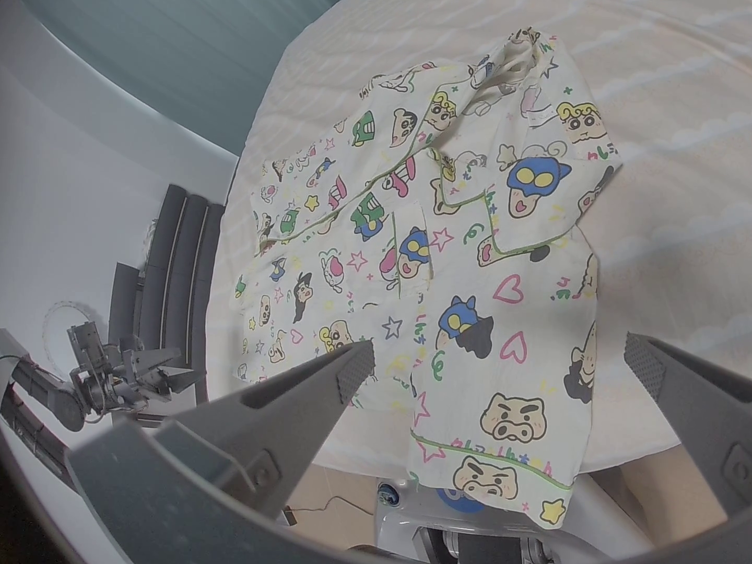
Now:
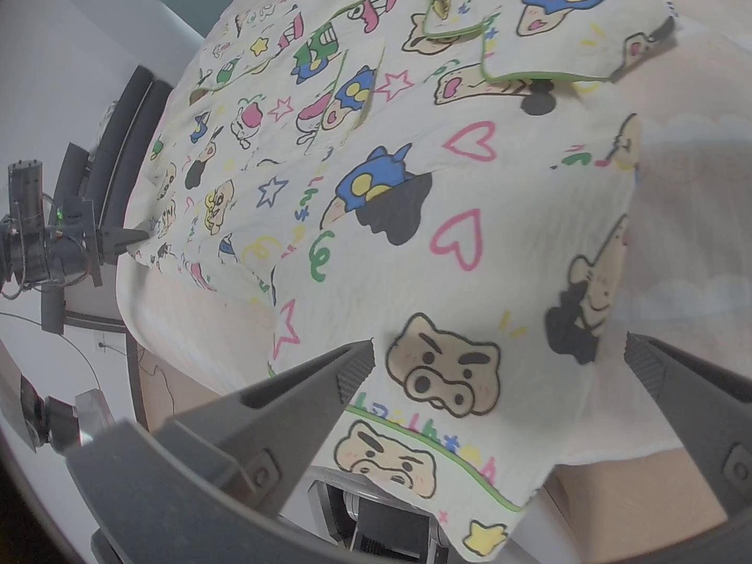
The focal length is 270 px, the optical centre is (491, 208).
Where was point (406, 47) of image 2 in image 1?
[436, 211]
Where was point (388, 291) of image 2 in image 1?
[476, 385]
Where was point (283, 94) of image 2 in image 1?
[354, 249]
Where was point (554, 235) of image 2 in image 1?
[556, 338]
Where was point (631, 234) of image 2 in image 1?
[598, 330]
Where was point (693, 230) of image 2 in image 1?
[640, 316]
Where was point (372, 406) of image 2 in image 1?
[475, 446]
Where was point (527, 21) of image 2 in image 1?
[514, 202]
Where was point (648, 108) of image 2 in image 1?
[601, 240]
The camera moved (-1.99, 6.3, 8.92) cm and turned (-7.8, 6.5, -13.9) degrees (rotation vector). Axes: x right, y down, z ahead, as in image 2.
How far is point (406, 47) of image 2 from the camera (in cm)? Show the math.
Same point in image 1: (436, 211)
Lens distortion: too large to triangulate
Estimated depth ≈ 15.8 cm
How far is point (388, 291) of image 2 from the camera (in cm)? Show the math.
Same point in image 1: (476, 385)
Lens distortion: too large to triangulate
Estimated depth ≈ 9.7 cm
